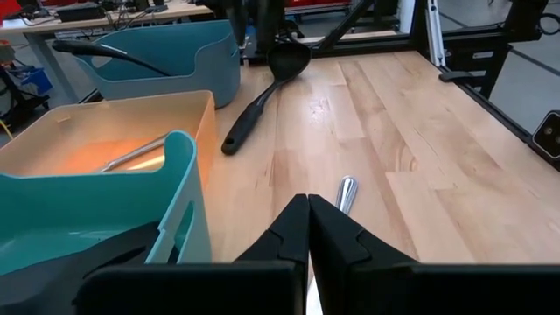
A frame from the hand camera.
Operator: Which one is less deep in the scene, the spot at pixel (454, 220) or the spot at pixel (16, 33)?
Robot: spot at pixel (454, 220)
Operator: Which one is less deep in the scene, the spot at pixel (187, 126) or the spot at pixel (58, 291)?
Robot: spot at pixel (58, 291)
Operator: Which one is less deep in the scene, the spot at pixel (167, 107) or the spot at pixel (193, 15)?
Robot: spot at pixel (167, 107)
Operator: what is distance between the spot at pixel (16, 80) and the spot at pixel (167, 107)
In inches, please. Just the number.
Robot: 131.4
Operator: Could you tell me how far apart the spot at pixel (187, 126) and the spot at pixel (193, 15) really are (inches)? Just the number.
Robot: 71.4
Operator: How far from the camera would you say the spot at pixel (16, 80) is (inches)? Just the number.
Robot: 106.2
